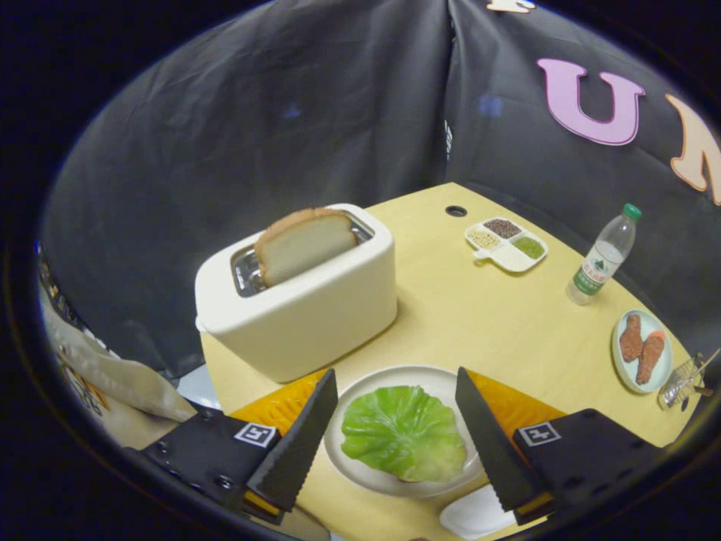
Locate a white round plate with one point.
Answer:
[383,382]

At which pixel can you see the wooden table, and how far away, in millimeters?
[473, 315], 350 millimeters

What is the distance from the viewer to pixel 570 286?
0.326 metres

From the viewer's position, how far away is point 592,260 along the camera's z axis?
0.866 feet

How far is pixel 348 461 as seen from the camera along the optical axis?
0.648 ft

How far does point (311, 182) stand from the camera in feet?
2.327

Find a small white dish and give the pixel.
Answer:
[473, 515]

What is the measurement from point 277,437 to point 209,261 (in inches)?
9.86

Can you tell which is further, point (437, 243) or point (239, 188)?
point (239, 188)

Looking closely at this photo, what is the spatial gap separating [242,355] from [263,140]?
0.637 metres

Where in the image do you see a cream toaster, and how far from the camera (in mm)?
(309, 308), 226 mm

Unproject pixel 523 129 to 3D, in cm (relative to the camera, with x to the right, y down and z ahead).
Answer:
(42.0, -46.3, 45.9)

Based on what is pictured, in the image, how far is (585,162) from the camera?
0.356 meters

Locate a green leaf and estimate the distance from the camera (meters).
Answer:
(403,431), 0.208 meters

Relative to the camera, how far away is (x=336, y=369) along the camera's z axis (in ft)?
1.040

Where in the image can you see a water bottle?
(601, 258)

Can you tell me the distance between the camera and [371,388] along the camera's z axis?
10.42 inches

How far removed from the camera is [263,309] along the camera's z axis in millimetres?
200

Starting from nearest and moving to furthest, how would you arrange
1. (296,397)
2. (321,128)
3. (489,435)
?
(489,435)
(296,397)
(321,128)

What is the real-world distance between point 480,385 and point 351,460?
218 mm

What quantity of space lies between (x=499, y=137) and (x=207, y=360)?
93.5 centimetres

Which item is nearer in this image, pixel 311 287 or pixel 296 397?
pixel 296 397

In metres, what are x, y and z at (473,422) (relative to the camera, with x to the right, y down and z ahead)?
(0.051, 0.085, 0.088)
